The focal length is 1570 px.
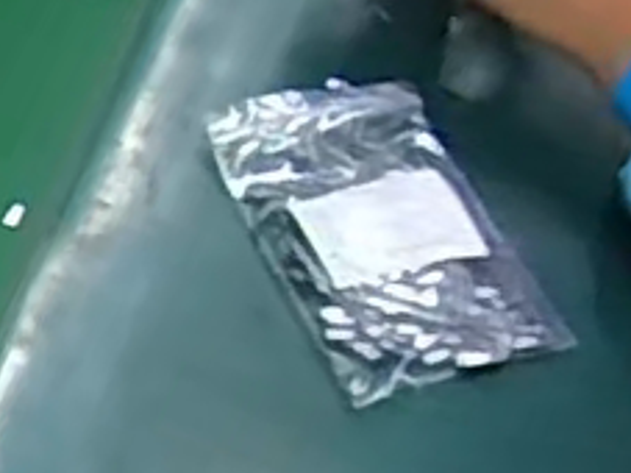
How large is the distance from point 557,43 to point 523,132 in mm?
42

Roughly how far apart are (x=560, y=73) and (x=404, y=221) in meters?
0.12

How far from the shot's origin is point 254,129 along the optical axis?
650mm

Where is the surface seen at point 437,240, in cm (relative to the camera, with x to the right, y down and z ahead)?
(4.8, 0.2, 62.3)

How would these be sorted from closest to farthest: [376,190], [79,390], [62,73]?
[79,390] < [376,190] < [62,73]

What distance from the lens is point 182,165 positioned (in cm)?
64.7

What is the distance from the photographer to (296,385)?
58.7cm

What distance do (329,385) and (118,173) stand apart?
0.13 meters

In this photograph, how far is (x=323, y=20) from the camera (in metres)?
0.73

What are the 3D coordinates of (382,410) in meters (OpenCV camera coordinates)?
(0.024, 0.063, 0.582)

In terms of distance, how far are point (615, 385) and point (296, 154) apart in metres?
0.16

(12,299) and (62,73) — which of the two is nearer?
(12,299)

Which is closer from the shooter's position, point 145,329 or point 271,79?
point 145,329

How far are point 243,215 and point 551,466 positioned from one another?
0.505ft

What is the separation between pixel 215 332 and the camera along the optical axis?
59.3 centimetres

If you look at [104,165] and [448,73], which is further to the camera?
[448,73]

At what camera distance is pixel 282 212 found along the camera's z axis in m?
0.63

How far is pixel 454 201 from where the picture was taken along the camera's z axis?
25.20 inches

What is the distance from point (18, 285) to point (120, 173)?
0.07 metres

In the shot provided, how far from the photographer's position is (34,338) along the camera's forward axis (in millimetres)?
572

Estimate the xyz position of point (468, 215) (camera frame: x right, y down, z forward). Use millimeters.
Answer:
(60, -8, 634)

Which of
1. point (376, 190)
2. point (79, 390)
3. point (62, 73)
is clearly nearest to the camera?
point (79, 390)

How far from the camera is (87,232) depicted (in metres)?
0.61
